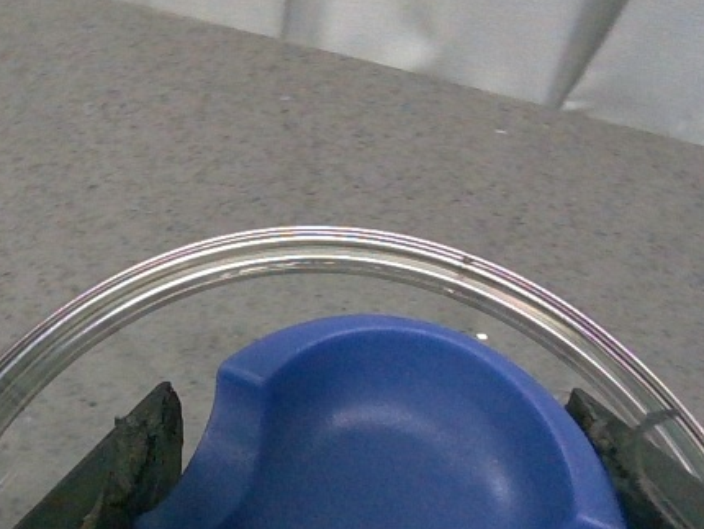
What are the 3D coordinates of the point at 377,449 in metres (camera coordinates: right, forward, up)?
(0.003, 0.090, -0.026)

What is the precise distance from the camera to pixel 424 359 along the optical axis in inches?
3.59

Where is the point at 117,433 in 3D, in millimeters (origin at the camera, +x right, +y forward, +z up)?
(-30, 81, -22)

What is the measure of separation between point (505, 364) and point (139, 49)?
397 millimetres

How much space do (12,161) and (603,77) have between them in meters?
0.356

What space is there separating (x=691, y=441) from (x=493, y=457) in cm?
7.5

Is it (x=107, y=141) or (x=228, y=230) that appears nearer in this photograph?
(x=228, y=230)

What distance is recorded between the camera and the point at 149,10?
0.455 metres

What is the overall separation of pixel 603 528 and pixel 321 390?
1.51 inches

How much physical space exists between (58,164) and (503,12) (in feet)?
0.911

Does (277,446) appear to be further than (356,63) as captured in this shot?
No

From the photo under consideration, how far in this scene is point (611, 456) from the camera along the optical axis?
0.085 metres

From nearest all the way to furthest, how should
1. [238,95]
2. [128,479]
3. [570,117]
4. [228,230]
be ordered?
[128,479] < [228,230] < [238,95] < [570,117]

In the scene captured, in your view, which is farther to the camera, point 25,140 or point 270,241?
point 25,140

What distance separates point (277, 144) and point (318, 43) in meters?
0.121

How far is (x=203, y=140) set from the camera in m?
0.371

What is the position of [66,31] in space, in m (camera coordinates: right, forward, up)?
(-0.188, 0.422, 0.153)

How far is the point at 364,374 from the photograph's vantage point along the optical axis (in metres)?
0.091

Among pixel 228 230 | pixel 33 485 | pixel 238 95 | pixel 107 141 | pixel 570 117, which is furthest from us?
pixel 570 117

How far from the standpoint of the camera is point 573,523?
0.079 meters

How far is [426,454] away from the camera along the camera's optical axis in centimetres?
9.0

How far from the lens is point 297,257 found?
15.6cm

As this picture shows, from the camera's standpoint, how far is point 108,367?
10.42 inches
